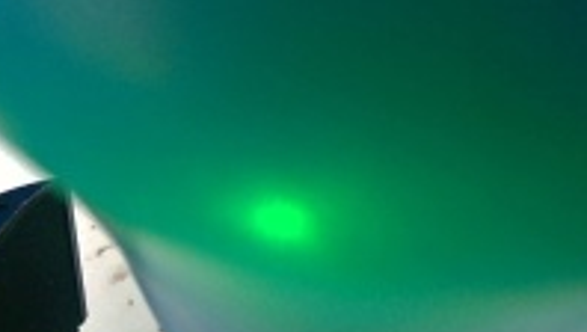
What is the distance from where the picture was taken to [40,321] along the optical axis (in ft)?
0.280

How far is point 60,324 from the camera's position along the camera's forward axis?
3.59 inches

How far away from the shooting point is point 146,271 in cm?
18.9

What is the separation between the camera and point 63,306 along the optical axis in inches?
3.62

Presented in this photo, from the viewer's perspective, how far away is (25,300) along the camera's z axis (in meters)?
0.082

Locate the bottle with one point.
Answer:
(386, 31)
